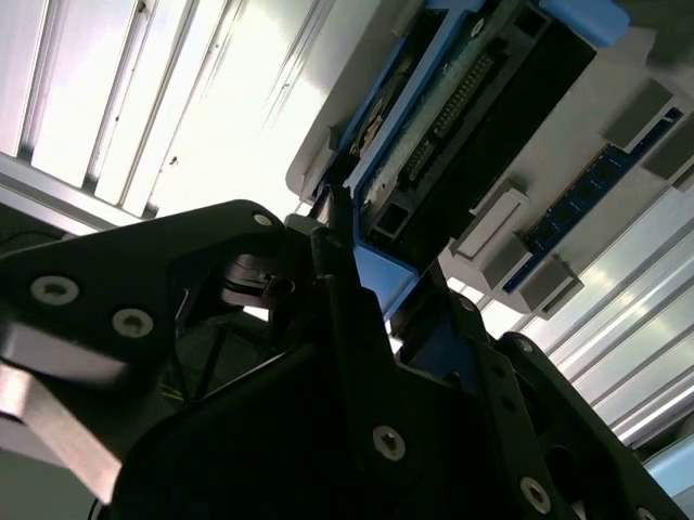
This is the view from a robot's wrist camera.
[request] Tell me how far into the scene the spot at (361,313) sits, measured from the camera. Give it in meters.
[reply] approx. 0.088 m
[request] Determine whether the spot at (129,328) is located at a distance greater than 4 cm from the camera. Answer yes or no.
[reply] yes
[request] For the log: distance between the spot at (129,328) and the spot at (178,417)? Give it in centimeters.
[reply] approx. 1.5 cm
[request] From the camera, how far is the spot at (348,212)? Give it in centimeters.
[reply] approx. 13.2 cm
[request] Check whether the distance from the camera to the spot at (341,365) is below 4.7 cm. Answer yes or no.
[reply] no
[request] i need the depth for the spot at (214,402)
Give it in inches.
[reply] approx. 2.6 in
